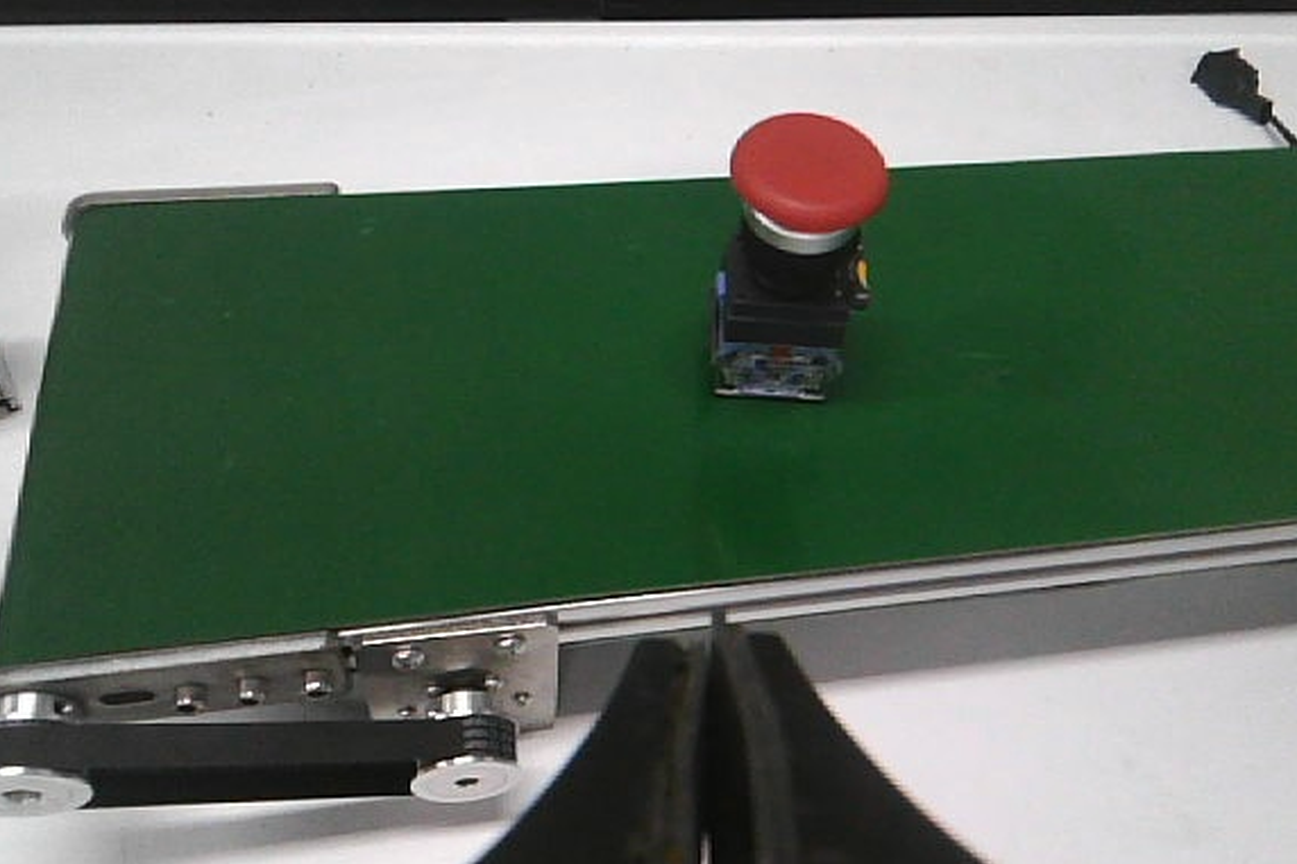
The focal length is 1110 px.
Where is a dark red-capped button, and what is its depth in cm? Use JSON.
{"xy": [808, 171], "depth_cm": 26.2}
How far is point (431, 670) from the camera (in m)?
0.284
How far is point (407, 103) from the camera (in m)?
0.479
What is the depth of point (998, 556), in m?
0.297
